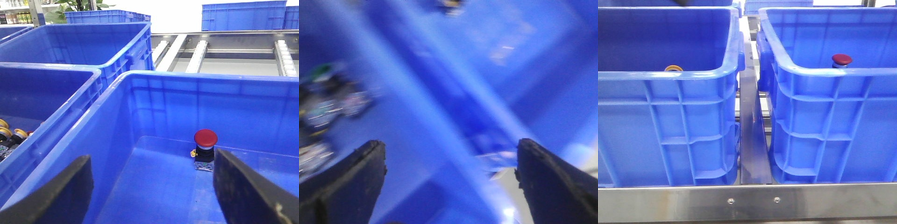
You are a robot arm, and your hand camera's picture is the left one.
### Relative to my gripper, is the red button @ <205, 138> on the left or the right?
My answer: right.

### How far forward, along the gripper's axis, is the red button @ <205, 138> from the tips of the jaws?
234 mm in the pointing direction.

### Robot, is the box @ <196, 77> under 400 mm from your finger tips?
yes

